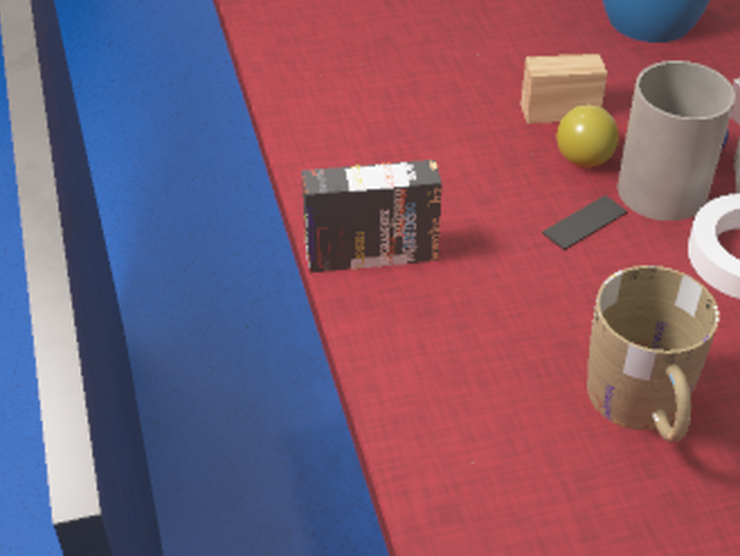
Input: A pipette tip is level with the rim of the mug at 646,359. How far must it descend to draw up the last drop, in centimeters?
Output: 9
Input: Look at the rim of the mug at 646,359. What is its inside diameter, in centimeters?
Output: 8
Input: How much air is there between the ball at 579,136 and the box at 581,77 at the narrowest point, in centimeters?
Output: 3
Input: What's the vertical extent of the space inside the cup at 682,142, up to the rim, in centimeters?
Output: 11
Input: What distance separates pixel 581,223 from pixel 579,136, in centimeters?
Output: 8
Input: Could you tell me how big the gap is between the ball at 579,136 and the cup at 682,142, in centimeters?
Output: 1
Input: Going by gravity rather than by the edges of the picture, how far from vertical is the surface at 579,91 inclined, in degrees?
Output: 0
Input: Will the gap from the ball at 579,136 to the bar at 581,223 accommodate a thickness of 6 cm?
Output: Nope
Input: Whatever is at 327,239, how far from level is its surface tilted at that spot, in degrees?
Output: 90
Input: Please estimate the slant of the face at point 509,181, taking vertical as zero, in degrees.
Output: 90
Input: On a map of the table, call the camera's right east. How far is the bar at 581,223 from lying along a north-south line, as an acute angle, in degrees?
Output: 51
